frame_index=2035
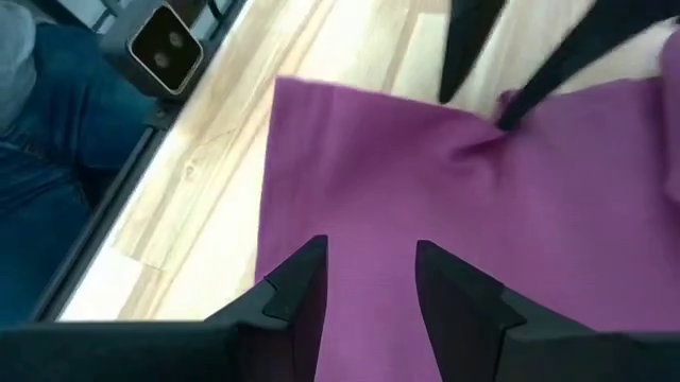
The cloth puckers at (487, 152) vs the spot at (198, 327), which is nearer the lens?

The spot at (198, 327)

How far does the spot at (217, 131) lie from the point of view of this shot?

22.1 centimeters

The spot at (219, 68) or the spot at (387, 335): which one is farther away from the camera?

The spot at (219, 68)

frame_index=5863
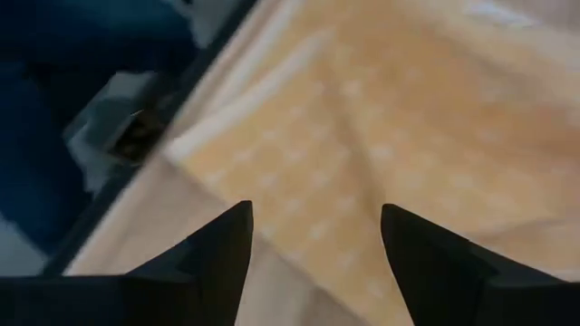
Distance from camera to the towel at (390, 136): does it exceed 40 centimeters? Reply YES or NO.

NO

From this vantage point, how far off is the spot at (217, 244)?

7.0 centimeters

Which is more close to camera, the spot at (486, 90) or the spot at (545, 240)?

The spot at (545, 240)

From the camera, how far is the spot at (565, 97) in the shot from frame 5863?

28.0 centimeters

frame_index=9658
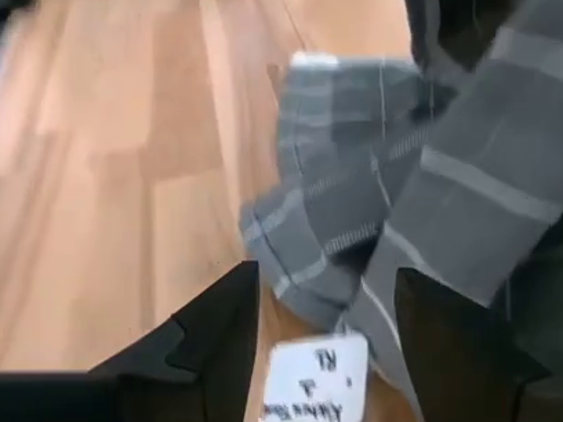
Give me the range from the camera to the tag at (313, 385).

16.7 centimeters

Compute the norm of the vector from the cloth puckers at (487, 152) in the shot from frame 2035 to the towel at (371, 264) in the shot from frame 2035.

7.8 centimeters

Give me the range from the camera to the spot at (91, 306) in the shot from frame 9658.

22.2 centimeters

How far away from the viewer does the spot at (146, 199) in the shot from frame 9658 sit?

26.5 centimeters

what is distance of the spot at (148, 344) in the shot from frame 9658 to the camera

6.5 centimeters

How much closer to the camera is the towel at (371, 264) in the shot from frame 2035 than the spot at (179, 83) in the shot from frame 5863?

13.4 centimeters

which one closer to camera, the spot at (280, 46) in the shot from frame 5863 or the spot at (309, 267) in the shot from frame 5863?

The spot at (309, 267) in the shot from frame 5863

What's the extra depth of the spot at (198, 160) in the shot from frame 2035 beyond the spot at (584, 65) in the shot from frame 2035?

8.7 centimeters

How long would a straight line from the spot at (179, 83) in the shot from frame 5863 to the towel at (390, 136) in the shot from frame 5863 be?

21.4 centimeters

